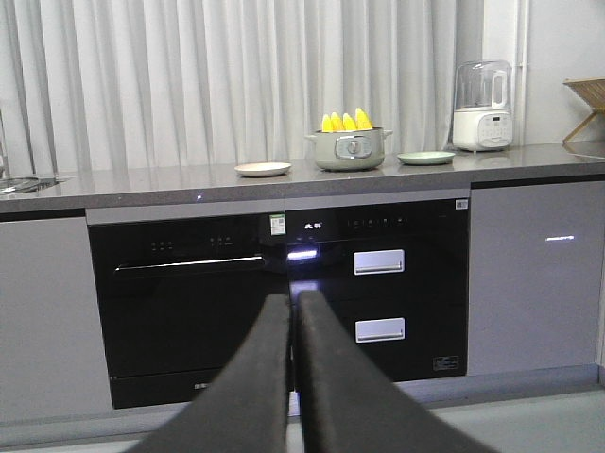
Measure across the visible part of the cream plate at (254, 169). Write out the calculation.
Physical span ≈ 17.2 cm
Edges: (235, 169), (287, 169)
Span in the image = 287 − 235 = 52 px
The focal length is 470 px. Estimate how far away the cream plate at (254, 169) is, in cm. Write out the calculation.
Distance = focal length × physical span / span in the image = 470 × 17.2 / 52 = 155.5 cm
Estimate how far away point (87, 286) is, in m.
1.403
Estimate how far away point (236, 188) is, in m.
1.392
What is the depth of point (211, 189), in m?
1.385
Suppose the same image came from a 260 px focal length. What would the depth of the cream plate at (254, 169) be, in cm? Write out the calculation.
Distance = focal length × physical span / span in the image = 260 × 17.2 / 52 = 86.0 cm
